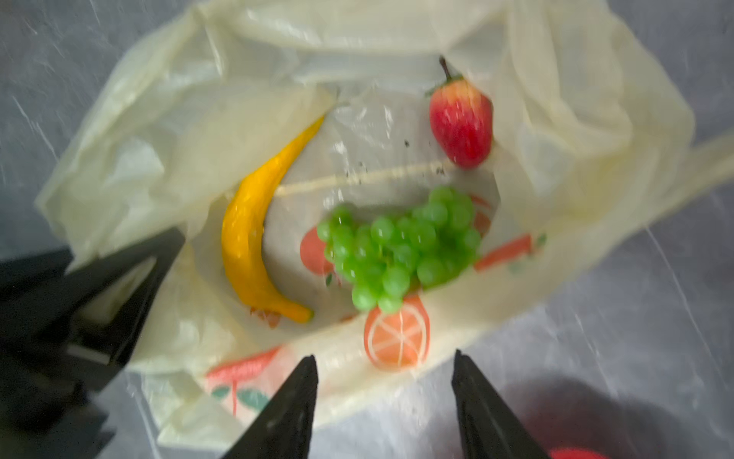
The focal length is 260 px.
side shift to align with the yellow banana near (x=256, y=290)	Left: 109 mm
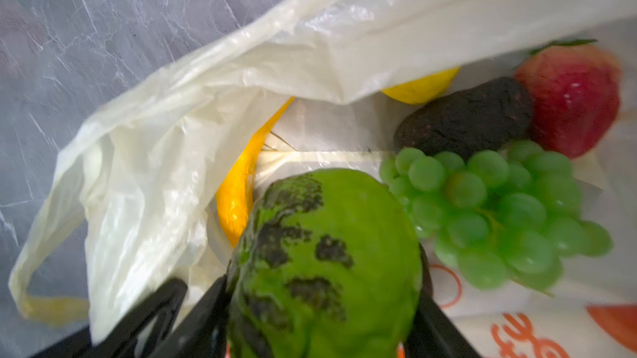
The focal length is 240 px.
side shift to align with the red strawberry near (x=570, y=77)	Right: 153 mm
